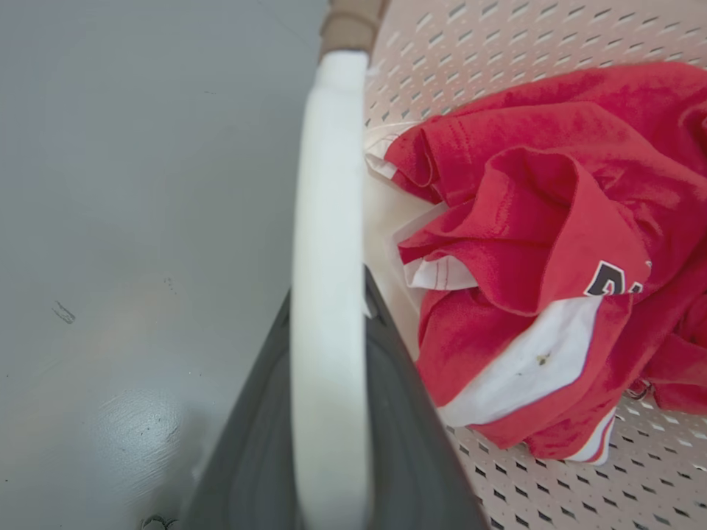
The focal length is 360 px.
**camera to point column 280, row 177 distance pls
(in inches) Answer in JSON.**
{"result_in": 8.4}

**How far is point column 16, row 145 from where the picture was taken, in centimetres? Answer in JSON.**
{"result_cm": 16.6}

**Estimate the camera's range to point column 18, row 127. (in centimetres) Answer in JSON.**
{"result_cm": 16.6}

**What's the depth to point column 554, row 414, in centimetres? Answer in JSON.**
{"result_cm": 17.1}

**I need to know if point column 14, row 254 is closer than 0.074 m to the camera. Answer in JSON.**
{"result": false}

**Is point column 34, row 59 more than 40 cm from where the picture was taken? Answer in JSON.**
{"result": false}

